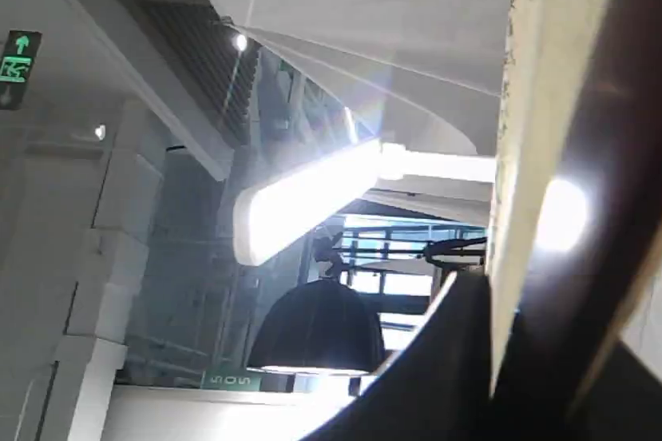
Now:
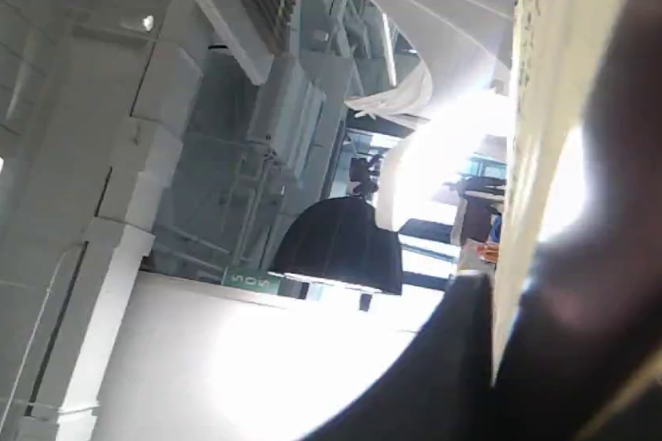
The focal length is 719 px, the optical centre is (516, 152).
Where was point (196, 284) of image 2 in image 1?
[174, 391]
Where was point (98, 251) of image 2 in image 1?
[70, 369]
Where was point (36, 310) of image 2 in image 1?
[11, 440]
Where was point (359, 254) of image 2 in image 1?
[339, 337]
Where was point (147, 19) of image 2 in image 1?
[99, 129]
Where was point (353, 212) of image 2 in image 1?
[328, 295]
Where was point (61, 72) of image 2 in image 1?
[18, 193]
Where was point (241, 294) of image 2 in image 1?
[223, 395]
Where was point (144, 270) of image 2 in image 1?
[119, 384]
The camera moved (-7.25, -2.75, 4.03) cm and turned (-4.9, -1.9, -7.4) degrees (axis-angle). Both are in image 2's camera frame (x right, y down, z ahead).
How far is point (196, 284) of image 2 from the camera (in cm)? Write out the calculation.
Same point in image 1: (174, 391)
Lens distortion: small
With the camera's turn undone = (174, 391) rotated by (4.9, 1.9, 7.4) degrees = (187, 279)
Shift in x = 187 - 196 = -9 px, too small to triangulate
Estimated depth ≈ 464.2 cm
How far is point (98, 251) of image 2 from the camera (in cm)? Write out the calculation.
Same point in image 1: (70, 369)
Lens distortion: small
With the camera's turn undone = (70, 369) rotated by (4.9, 1.9, 7.4) degrees = (91, 245)
Shift in x = 91 - 98 = -7 px, too small to triangulate
Estimated depth ≈ 431.0 cm
